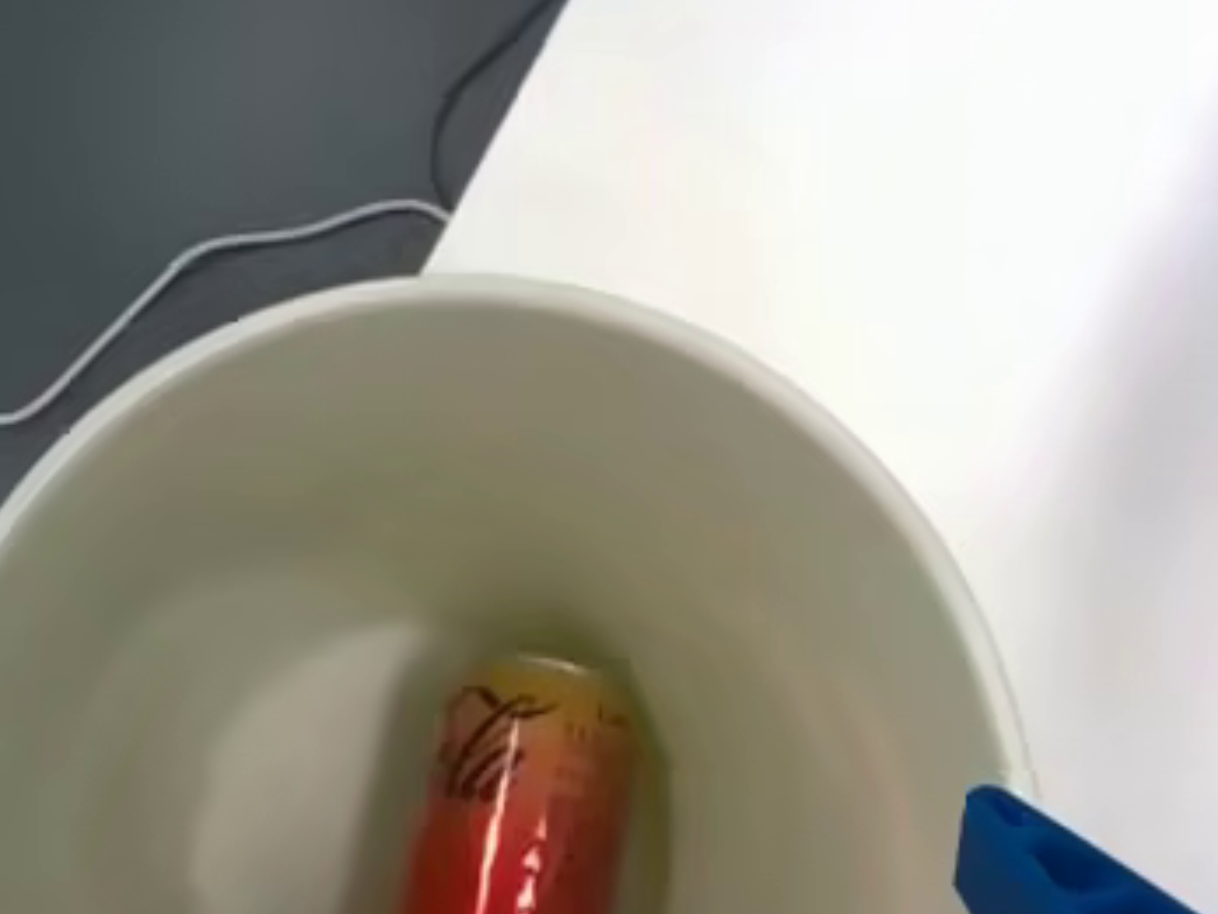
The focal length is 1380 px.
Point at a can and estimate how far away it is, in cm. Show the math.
Position in the image: (526, 859)
Opposite edges: (414, 846), (621, 884)
Size in the image = sqrt((621 - 414)**2 + (884 - 846)**2) = 210 px
Actual size ~ 6.1 cm
Distance = focal length * actual size / size in the image = 1380 * 6.1 / 210 = 40.1 cm
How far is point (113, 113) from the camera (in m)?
1.418
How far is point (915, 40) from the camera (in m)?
0.598
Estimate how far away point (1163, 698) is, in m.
0.506
